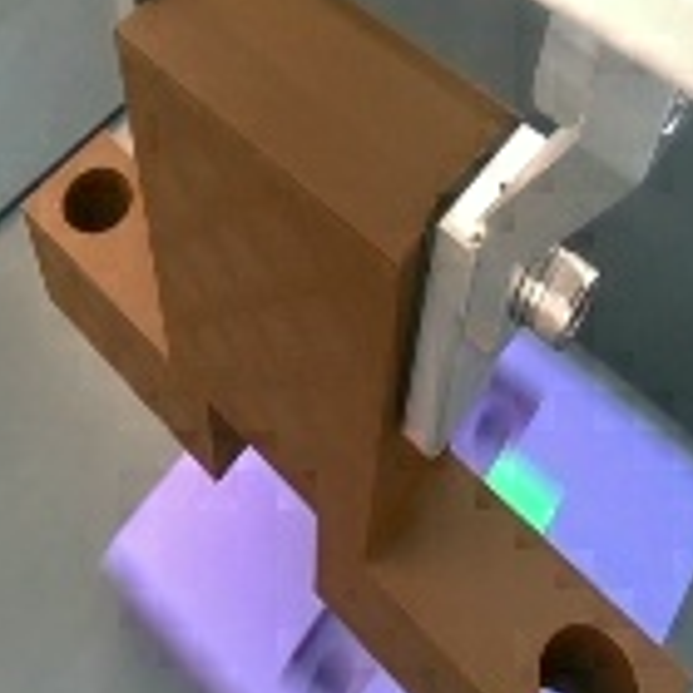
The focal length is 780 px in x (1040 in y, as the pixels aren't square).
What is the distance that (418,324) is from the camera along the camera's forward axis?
0.379 feet

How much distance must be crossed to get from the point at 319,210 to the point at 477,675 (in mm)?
79

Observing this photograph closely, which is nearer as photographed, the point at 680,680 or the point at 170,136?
the point at 170,136

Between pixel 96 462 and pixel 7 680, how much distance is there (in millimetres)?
110

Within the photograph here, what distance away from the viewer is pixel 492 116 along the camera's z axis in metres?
0.12

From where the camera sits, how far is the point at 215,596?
368mm

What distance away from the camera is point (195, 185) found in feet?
0.42

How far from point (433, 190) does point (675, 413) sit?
1.460 feet

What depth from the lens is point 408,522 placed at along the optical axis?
0.16 m

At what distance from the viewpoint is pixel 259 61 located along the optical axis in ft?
0.40

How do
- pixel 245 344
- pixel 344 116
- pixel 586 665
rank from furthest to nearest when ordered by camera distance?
1. pixel 586 665
2. pixel 245 344
3. pixel 344 116

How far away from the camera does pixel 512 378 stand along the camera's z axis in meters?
0.45

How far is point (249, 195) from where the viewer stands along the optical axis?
11.8 cm

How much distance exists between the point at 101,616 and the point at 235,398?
0.30 m

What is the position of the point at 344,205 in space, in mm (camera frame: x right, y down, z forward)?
(-1, -14, 106)

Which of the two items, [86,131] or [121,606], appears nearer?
[121,606]

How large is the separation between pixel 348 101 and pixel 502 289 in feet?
0.10

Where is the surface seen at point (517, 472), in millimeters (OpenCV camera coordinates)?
(75, 43, 351)

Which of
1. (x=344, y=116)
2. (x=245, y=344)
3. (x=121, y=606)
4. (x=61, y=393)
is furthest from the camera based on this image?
(x=61, y=393)

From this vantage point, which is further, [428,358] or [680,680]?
[680,680]

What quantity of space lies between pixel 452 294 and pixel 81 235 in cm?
12.2

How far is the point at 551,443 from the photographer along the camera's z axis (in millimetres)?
428

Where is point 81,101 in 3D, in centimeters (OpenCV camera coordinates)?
(-20.2, -14.0, 58.2)
